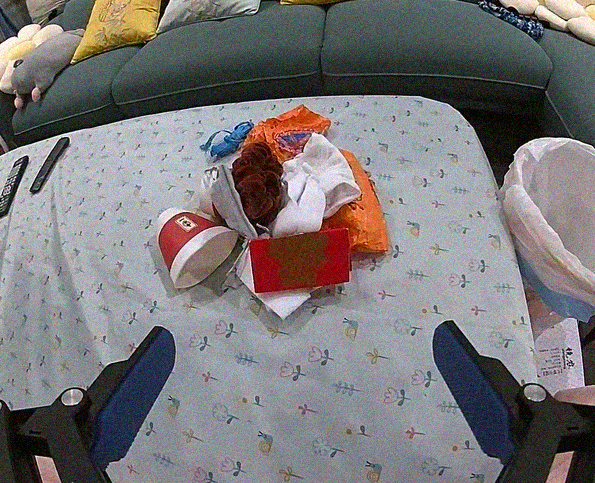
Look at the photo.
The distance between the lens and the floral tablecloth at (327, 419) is 258 millimetres.
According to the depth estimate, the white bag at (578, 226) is 415 millimetres from the camera.
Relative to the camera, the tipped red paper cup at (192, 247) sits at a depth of 330 millimetres.
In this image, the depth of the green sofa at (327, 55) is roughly 782 millimetres.
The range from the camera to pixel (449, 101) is 829 millimetres.
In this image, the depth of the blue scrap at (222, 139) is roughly 471 millimetres.
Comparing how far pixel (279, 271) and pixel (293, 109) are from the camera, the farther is pixel (293, 109).
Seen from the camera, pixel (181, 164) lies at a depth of 473 millimetres.
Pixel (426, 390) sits 257 millimetres from the camera.
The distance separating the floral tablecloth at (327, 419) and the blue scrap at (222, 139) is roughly 399 millimetres.
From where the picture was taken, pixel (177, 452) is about 251 millimetres away.
